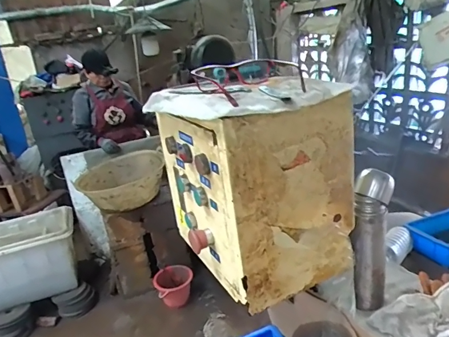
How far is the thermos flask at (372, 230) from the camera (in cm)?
68.1
